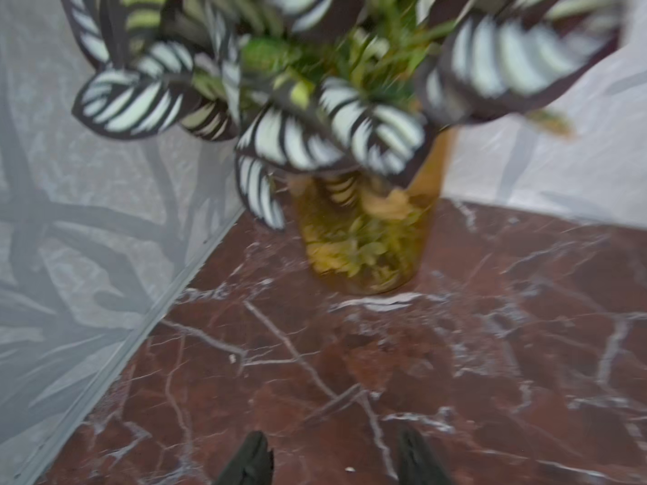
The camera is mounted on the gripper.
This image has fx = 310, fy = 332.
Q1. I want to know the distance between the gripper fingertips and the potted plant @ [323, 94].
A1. Around 14.0 centimetres

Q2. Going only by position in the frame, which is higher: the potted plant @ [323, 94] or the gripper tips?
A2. The potted plant @ [323, 94]

